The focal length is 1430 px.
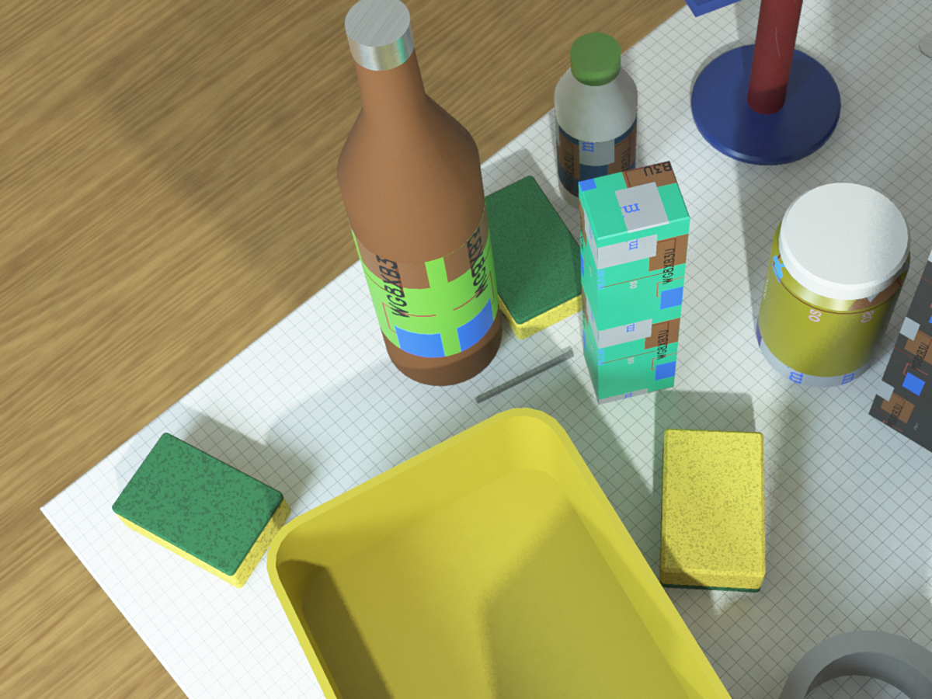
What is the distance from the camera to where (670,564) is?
31.48 inches

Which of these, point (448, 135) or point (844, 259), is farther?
point (844, 259)

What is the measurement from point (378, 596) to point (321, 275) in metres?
1.016

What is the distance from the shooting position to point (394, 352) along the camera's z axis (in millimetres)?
883

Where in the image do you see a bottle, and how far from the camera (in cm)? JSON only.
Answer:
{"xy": [417, 210], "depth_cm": 72.7}

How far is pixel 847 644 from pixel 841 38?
450mm

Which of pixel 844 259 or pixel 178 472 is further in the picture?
pixel 178 472

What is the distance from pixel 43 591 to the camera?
5.402ft

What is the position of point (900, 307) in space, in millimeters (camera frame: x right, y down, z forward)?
(273, -26, 896)

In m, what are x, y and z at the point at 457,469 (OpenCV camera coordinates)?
(-0.005, 0.069, 0.822)

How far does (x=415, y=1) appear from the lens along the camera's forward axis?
2.010m

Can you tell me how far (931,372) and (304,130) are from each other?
50.08 inches

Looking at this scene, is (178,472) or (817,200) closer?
(817,200)

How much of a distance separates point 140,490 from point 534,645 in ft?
0.821

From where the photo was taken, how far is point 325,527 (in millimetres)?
797

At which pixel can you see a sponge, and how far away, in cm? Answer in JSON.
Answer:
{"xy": [712, 510], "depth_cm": 81.2}

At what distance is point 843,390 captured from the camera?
873 millimetres

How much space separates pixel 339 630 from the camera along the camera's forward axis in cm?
82.7

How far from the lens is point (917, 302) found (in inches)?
29.07
